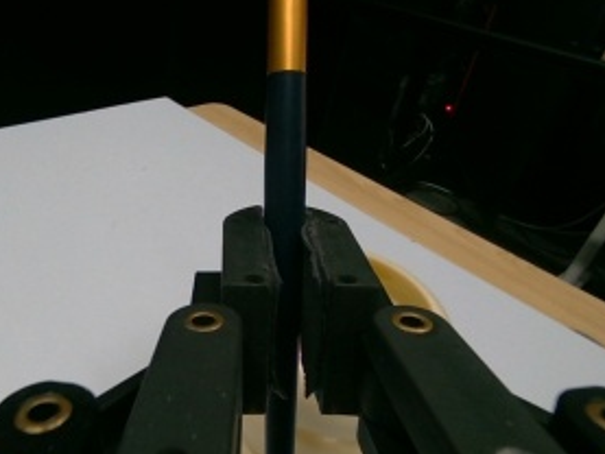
From where this photo was taken, how far away is the spot at x=88, y=204 (cm)?
40.5cm

Tell me the distance from the camera to the cup @ x=402, y=284. Use cm.
23.6cm

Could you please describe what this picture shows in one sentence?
A black robotic gripper holds a slim, dark blue stick with a gold section upright, with a round, pale container behind it on a white tabletop with a wooden edge.

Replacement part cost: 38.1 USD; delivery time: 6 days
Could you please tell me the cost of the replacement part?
38.1 USD

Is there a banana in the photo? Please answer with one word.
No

